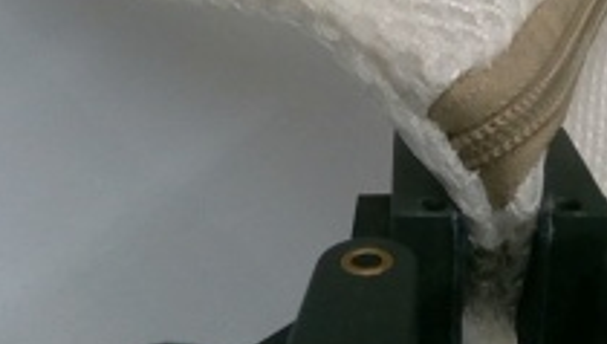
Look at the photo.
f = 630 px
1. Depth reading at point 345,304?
It's roughly 0.064 m from the lens.
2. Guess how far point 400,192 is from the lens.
It's 0.079 m away.
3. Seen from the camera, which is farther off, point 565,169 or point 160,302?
Point 160,302, it's more distant.
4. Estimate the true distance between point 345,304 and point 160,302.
Around 0.065 m, point to point.
